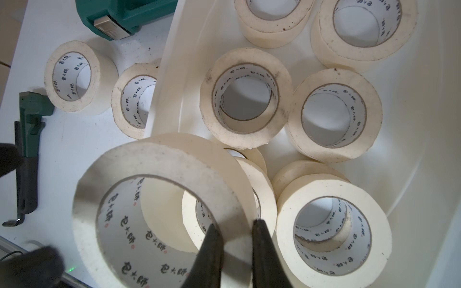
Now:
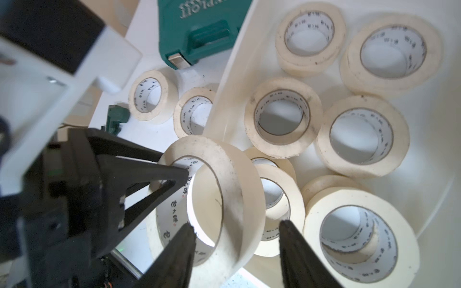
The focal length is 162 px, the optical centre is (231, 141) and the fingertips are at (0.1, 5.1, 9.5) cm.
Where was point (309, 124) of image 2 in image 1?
[278, 106]
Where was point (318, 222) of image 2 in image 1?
[292, 220]
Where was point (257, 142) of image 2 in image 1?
[217, 132]
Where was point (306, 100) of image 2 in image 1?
[274, 76]
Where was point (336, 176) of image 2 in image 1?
[309, 162]
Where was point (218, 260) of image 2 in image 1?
out of view
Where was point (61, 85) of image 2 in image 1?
out of view
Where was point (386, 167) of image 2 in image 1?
[359, 148]
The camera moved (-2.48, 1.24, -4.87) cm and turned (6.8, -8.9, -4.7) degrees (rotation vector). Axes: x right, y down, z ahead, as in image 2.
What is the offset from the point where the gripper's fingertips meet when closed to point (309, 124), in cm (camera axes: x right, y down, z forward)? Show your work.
In image 1: (278, 106)
Lens distortion: small
Corrected for the turn = (278, 106) rotated by (-6.8, 8.9, 4.7) degrees = (308, 129)
Shift in y = 129 - 124 = 5 px, too small to triangulate
Estimated depth: about 23.1 cm
Right of the camera: about 11.1 cm
Down from the camera: about -2.2 cm
Offset = (right, down, depth) - fingertips = (11.1, -2.2, 23.1) - (0.1, 5.1, 9.5) = (11.0, -7.3, 13.6) cm
If I closed now, would that point be between the fingertips? no
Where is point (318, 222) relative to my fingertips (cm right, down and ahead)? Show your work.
In image 1: (292, 220)
Lens distortion: small
Corrected for the turn = (292, 220) rotated by (-6.8, 8.9, 4.7) degrees = (320, 259)
Shift in y = 259 - 222 = 37 px
Pixels from centre = 259 - 141 = 118 px
Depth = (focal length * move down - pixels from centre * move ahead) / shift = (162 * 1.24 - 118 * (-4.87)) / 37 = (200.88 - (-574.66)) / 37 = 775.54 / 37 = 21.0 cm
Right of the camera: about 11.3 cm
Down from the camera: about 9.9 cm
Offset = (right, down, depth) - fingertips = (11.3, 9.9, 21.0) - (0.1, 5.1, 9.5) = (11.2, 4.8, 11.5) cm
If I closed now, would that point be between the fingertips? no
